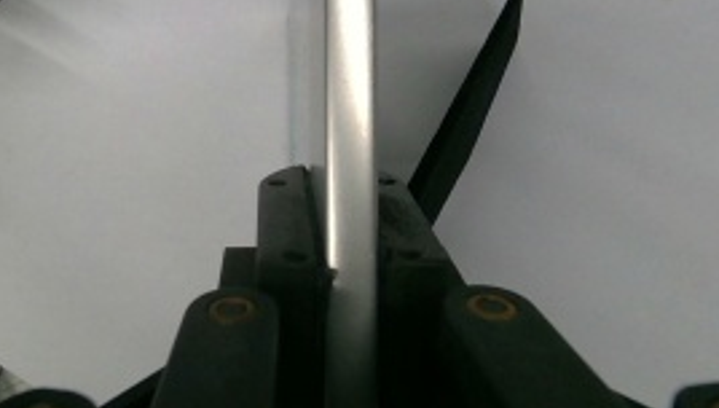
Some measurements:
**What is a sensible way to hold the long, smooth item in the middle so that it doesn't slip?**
Grip it firmly from both sides

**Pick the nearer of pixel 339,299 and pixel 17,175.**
Looks like pixel 339,299.

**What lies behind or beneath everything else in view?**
A plain whitish-grey surface

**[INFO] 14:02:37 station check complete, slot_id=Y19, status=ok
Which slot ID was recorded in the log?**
Y19

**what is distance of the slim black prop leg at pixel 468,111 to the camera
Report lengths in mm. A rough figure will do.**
It's 211 mm away.

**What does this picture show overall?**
A black gripper is around a smooth silvery bar above a plain pale surface, with a slim dark piece slanting off to the upper right.

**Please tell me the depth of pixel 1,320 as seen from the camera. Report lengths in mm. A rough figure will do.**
Its depth is about 232 mm.

